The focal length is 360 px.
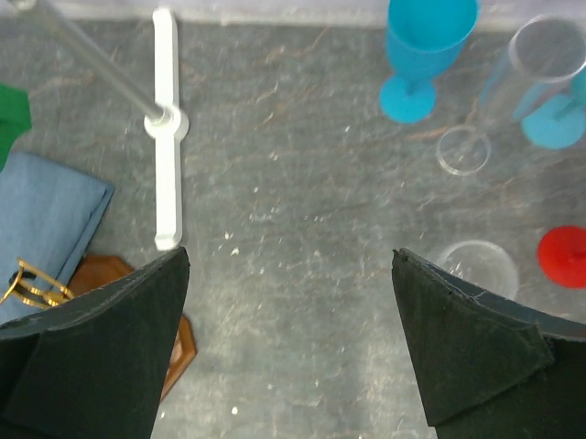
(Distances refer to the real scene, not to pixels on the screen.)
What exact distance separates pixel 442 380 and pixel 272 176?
0.41 meters

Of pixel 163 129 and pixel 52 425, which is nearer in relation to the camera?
pixel 52 425

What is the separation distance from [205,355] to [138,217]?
0.22m

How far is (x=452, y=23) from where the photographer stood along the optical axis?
344mm

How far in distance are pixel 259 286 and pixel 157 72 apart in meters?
0.35

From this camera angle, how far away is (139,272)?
115 mm

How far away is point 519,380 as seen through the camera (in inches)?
2.63

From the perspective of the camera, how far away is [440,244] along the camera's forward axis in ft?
1.46

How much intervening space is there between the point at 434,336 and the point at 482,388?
27 millimetres

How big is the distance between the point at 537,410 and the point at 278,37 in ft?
1.85

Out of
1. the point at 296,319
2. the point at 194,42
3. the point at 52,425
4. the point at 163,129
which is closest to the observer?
the point at 52,425

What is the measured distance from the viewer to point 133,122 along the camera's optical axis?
544 mm

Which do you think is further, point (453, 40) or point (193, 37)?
point (193, 37)

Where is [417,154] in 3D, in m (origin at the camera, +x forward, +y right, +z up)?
(0.470, 0.165, 0.088)

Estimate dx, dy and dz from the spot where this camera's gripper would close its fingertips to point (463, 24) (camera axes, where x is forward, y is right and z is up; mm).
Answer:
(181, 162, 201)

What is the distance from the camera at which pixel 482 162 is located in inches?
17.90

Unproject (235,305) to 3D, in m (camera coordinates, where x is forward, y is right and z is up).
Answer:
(0.471, -0.075, -0.113)

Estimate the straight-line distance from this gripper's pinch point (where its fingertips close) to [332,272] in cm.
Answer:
31.9

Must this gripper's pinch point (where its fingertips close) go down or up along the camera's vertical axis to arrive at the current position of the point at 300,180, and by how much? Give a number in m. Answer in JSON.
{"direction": "up", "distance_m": 0.071}

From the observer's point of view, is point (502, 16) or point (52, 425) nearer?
point (52, 425)

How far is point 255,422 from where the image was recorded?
1.451 feet

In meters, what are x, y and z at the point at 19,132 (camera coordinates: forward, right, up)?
(0.488, -0.377, 0.122)

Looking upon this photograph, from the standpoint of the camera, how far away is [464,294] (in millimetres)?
96

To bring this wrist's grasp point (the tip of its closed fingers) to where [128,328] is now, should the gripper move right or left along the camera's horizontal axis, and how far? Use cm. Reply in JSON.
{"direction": "left", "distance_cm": 4.2}

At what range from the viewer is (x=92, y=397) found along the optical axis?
7.8 centimetres

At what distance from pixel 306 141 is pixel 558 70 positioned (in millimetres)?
293

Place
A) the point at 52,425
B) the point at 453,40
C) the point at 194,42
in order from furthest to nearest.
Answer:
the point at 194,42
the point at 453,40
the point at 52,425
